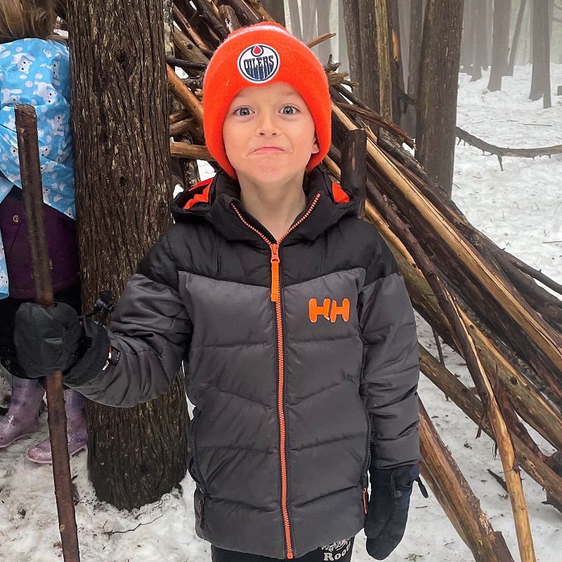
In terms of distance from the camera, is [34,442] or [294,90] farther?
[34,442]

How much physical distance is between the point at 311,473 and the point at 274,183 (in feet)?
2.61

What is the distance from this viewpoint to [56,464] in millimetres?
1362

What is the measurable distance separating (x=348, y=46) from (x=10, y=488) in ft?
14.4

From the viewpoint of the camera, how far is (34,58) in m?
2.08

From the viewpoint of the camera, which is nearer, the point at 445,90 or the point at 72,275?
the point at 72,275

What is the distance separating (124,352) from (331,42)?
118 ft

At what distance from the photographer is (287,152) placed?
4.43 feet

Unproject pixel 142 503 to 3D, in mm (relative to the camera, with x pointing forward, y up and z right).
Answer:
(2609, -1079, -673)

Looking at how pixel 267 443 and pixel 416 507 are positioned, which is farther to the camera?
pixel 416 507

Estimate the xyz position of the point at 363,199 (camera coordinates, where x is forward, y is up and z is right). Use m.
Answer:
(2.47, 0.38, 0.38)

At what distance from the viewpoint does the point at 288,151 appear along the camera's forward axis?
1353mm

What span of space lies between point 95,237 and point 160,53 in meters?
0.79

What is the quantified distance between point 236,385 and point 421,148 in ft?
14.1

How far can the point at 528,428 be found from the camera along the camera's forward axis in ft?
11.5

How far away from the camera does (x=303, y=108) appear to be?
1.42m

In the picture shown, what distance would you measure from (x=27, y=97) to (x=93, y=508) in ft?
6.15

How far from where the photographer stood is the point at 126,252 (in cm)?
229

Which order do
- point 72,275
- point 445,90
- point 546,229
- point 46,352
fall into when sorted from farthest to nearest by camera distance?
point 546,229 > point 445,90 > point 72,275 > point 46,352

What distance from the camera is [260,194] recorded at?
4.88 feet

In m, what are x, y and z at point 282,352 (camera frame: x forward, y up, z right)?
(1.44, -0.19, 0.00)

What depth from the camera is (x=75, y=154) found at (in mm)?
2207

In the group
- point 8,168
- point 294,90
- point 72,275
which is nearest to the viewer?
point 294,90
